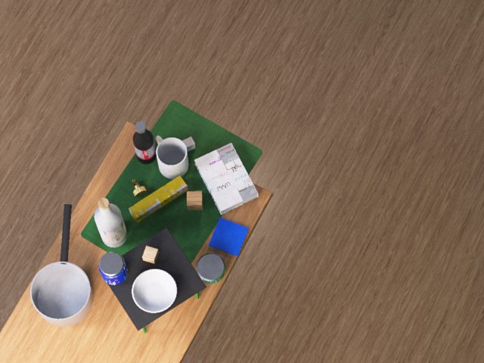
Prompt: At what distance from the camera does the tile seen at 228,237 appear?
Response: It's about 3.56 m away.

Prompt: Say the depth of the book seen at 226,178.
Response: Its depth is about 3.59 m.

Prompt: From the camera, how far is the spot at pixel 103,214?
Response: That's 3.33 m.

Prompt: Which one is deeper in the image, the spot at pixel 345,150 or the bottle seen at 144,144?
Response: Farther: the spot at pixel 345,150

Prompt: Give the depth of the pot seen at 62,286 relative to the camera.
Response: Roughly 3.51 m.

